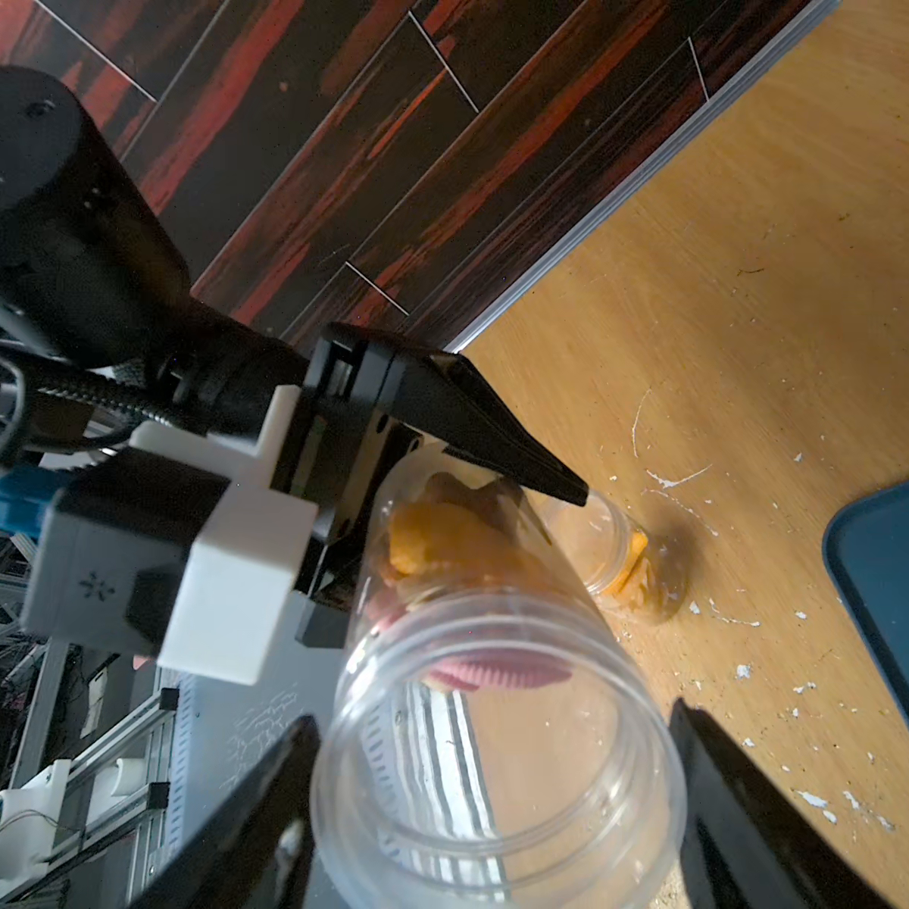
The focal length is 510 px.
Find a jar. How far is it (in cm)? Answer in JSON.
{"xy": [472, 800], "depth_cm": 9.0}
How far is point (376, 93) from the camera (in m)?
0.526
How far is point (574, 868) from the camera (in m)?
0.086
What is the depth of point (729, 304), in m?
0.464
